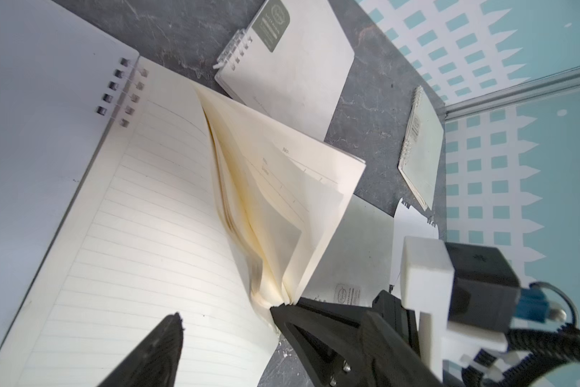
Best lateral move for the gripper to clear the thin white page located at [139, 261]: right.
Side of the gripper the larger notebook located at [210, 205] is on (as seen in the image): left
